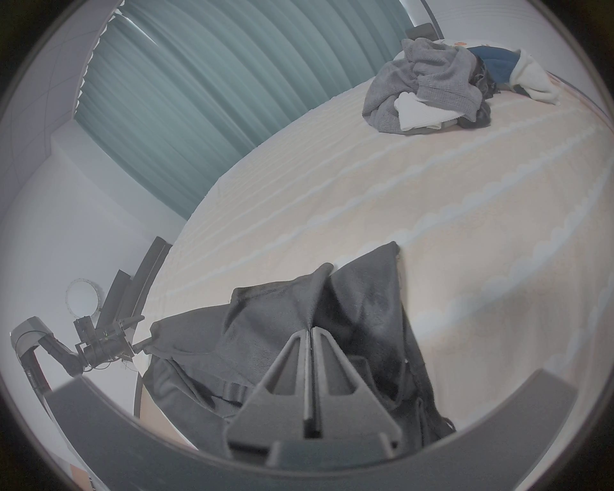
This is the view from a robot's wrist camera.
Q: What depth does the camera see the surface at (250, 97) at in centimetres? Round it. Don't use digits.
A: One hundred one centimetres.
Q: Which of the surface at (328, 291) and the surface at (311, 198) is the camera farther from?
A: The surface at (311, 198).
Q: depth check: the surface at (288, 180) beyond the surface at (377, 232)? (yes/no)
A: Yes.
Q: Need depth of the surface at (389, 388) from the camera. Measure in centimetres. Round it. Don't use digits.
A: Seven centimetres.
Q: Would you say the surface at (318, 118) lies more than 100 centimetres from where the camera is? (yes/no)
A: No.
Q: Please determine how far apart the surface at (250, 97) and the surface at (328, 291) are. Measure in centimetres. Round it. Don't use digits.
A: One hundred fifty-nine centimetres.
